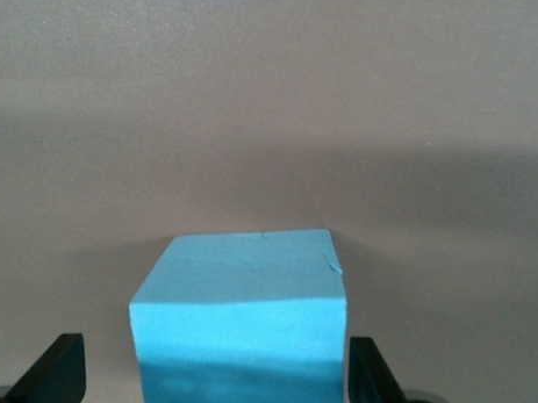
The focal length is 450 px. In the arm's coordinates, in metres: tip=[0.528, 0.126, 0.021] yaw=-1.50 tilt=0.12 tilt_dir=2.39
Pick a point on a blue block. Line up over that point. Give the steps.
Blue block: pixel (242, 350)
Going straight down, the gripper lands at: (220, 346)
Gap right in the image: about 0.011 m
Gap up in the image: about 0.020 m
Image right, in the arm's axes = (cos(yaw), sin(yaw)) = (cos(-1.50), sin(-1.50)) = (0.071, -0.997)
Image up, in the arm's axes = (-sin(yaw), cos(yaw)) = (0.997, 0.071)
Move = gap right * image right + gap up * image up = 0.011 * (0.071, -0.997) + 0.020 * (0.997, 0.071) = (0.021, -0.010) m
Goal = tip + move = (0.528, 0.126) + (0.021, -0.010) = (0.549, 0.116) m
Length of the move = sqrt(0.021^2 + (-0.010)^2) = 0.023 m
Lined up before moving (within 0.02 m)? 0.023 >= 0.02, so no
